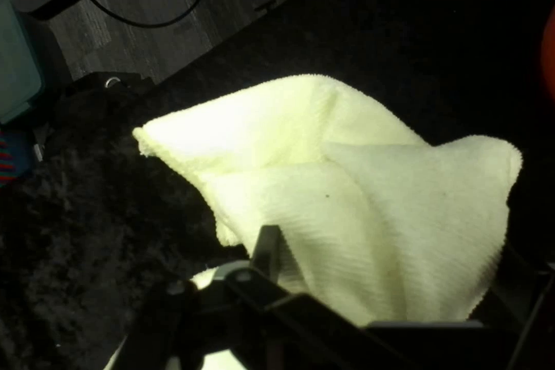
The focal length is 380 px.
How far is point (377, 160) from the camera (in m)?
0.159
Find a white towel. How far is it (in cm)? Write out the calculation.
Location: (300, 158)
Edges: (141, 128), (498, 257)
Span in pixels = √((498 − 141)² + (257 − 128)²) = 380 px
True span ≈ 17.3 cm
Depth = focal length × true span / span in pixels = 380 × 17.3 / 380 = 17.3 cm
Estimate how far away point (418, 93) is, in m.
0.203
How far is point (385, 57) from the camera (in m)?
0.208
